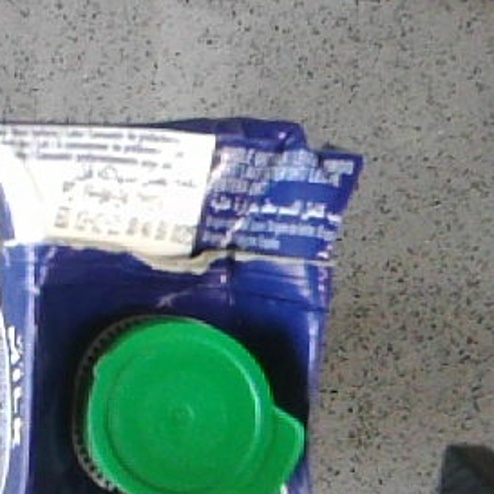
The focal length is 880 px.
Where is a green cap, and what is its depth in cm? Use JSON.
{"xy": [185, 431], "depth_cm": 15.2}
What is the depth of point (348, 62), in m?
0.411
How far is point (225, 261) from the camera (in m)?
0.167
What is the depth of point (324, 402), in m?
0.367
